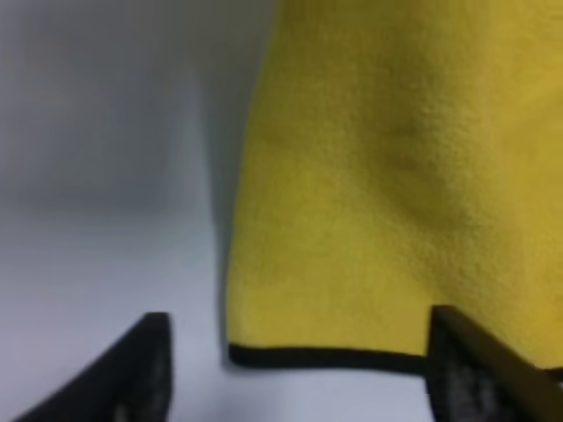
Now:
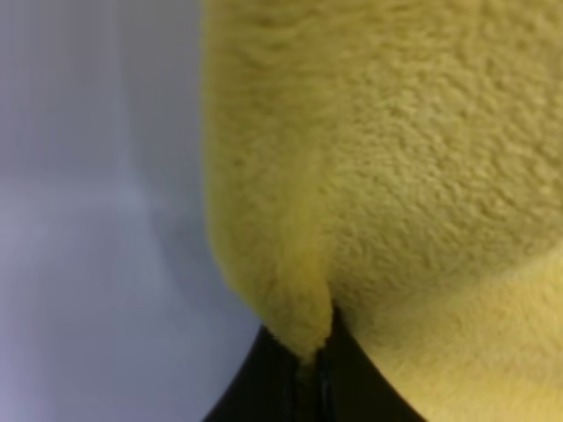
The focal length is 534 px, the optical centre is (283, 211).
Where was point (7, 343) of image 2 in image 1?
[82, 286]
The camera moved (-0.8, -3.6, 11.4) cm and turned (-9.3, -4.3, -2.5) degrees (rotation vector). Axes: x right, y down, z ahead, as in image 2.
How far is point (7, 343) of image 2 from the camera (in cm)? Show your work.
In image 1: (82, 286)
Lens distortion: small
With the camera's turn undone = (82, 286) rotated by (9.3, 4.3, 2.5) degrees = (127, 190)
Parallax in y = 190 − 343 = -153 px
Pixels from centre = 190 − 211 = -21 px
Depth = (focal length × move down − pixels from centre × move ahead) ÷ parallax = (534 × (-3.6) − (-21) × 11.4) ÷ (-153) = (-1922.4 − (-239.4)) ÷ (-153) = -1683 ÷ (-153) = 11.0 cm
